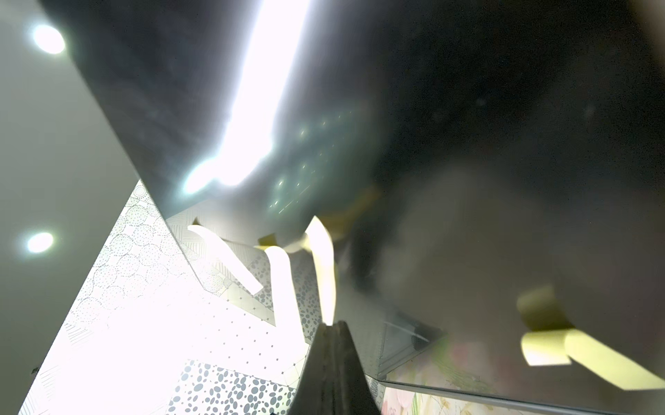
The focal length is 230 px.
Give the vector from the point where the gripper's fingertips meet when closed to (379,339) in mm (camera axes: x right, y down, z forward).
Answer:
(48, 71, 129)

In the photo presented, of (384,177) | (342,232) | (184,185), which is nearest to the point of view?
(384,177)

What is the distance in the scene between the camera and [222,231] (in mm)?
176

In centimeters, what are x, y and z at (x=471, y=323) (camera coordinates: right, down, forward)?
(8.1, 6.4, 13.3)

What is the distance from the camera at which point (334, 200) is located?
99 millimetres

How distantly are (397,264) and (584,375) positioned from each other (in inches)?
4.87

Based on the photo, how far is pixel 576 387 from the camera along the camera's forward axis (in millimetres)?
143

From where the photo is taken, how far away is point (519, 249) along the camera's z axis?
3.21 inches

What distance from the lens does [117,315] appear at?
0.677 m

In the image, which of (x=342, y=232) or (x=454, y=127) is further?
(x=342, y=232)

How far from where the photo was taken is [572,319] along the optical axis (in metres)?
0.098

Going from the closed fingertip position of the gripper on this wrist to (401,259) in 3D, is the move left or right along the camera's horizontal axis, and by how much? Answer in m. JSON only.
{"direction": "right", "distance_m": 0.034}

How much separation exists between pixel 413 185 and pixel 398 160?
11 millimetres

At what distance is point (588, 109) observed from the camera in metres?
0.048

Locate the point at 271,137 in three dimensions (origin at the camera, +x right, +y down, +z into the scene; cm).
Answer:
(-2.2, -2.3, 8.7)

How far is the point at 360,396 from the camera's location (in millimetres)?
62

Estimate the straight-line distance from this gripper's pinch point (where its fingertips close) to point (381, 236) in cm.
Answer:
4.5

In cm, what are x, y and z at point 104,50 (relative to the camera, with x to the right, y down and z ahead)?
(-8.4, -5.3, 8.7)

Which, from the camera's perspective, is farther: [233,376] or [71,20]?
[233,376]

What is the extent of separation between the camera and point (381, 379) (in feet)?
1.266

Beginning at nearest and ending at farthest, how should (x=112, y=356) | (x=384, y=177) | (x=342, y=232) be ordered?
(x=384, y=177) → (x=342, y=232) → (x=112, y=356)

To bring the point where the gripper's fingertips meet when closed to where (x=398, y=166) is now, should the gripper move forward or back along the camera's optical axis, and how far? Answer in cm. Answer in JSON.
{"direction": "back", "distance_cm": 2.0}

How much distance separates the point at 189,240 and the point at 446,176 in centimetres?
23.2

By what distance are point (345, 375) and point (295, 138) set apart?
72 mm

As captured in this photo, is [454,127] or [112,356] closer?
[454,127]

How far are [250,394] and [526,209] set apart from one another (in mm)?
887

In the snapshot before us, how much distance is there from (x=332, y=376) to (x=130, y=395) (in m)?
0.928
